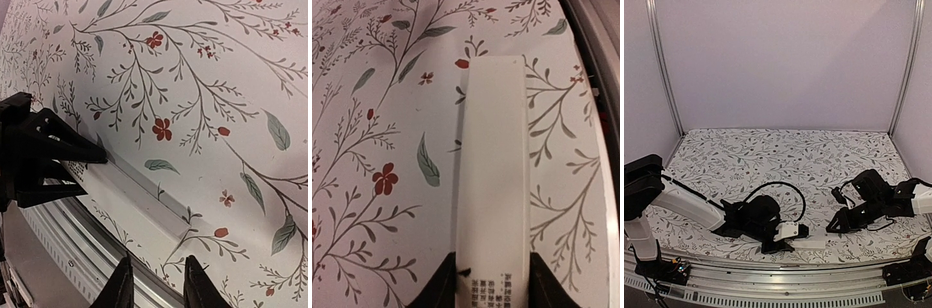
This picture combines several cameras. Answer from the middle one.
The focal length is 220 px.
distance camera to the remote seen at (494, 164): 88 millimeters.
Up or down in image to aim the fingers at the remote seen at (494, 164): Up.
